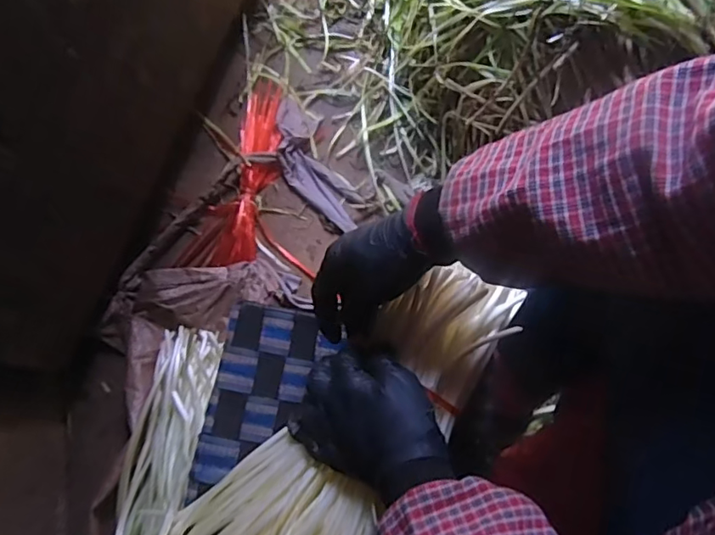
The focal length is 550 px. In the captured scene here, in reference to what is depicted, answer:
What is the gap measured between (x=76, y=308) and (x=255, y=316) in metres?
0.281

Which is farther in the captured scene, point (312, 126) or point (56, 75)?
point (312, 126)

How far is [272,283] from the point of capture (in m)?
0.688

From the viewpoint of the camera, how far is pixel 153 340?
697 mm

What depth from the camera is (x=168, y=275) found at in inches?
28.08

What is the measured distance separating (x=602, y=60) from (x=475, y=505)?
17.00 inches

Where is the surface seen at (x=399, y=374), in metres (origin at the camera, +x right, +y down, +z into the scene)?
(0.031, 0.076, 0.390)

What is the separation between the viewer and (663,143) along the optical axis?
0.800 ft

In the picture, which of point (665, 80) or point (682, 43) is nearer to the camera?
point (665, 80)

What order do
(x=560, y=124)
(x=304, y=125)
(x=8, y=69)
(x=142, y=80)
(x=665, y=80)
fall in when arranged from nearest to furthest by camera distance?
(x=665, y=80), (x=560, y=124), (x=8, y=69), (x=142, y=80), (x=304, y=125)

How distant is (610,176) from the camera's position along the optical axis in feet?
0.850

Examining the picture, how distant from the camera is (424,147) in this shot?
2.492 ft

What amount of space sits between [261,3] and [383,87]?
0.790 feet

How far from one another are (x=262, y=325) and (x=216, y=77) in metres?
0.485

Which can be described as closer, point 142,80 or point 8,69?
point 8,69

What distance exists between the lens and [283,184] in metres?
0.777

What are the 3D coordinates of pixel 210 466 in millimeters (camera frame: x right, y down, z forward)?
(-121, 165, 474)

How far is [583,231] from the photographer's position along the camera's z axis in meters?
0.273

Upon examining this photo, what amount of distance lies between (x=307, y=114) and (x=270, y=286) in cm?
27.0

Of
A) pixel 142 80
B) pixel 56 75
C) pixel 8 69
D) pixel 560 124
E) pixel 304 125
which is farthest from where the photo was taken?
pixel 304 125

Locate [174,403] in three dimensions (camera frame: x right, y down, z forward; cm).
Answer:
(-20.3, 15.2, 64.1)

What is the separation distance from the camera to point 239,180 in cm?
77.7

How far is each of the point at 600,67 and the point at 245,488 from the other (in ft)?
1.637
